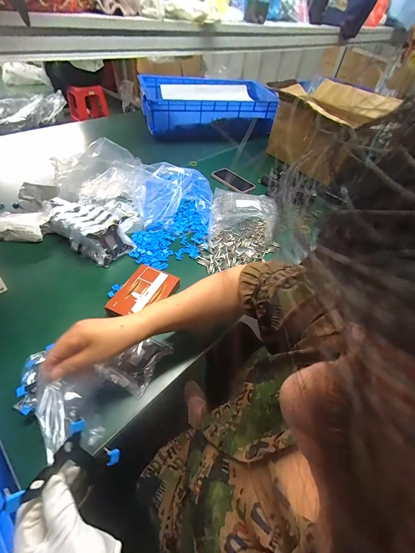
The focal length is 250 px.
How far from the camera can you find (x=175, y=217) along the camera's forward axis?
74.6cm

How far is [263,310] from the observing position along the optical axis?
38.5cm

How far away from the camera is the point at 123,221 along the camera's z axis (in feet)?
2.303

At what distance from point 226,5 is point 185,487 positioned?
111.0 cm

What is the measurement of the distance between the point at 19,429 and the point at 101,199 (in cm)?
59.9

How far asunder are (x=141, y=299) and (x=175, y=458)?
33.7cm

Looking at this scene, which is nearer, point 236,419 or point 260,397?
point 260,397

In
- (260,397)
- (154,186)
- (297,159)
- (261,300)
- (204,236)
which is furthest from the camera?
(297,159)

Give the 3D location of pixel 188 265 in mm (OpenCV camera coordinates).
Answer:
(-48, -29, 642)

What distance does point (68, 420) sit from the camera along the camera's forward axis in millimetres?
325

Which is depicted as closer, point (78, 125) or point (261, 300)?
point (261, 300)

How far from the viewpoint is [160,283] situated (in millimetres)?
559

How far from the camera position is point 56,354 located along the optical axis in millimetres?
336

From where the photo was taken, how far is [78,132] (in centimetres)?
115.9

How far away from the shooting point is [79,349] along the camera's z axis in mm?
342

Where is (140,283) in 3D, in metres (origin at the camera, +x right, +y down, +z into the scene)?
(-0.149, 0.016, 0.550)

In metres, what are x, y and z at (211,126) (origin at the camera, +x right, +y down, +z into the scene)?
(0.018, -0.716, 1.181)

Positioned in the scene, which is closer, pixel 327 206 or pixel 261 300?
pixel 261 300

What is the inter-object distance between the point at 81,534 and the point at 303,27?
1.395 meters

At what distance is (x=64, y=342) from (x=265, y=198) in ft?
2.424

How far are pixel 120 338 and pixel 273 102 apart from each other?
1.393 meters

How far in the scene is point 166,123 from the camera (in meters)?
1.151

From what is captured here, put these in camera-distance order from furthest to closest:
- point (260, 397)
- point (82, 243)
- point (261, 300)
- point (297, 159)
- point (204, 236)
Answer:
point (297, 159)
point (204, 236)
point (82, 243)
point (261, 300)
point (260, 397)
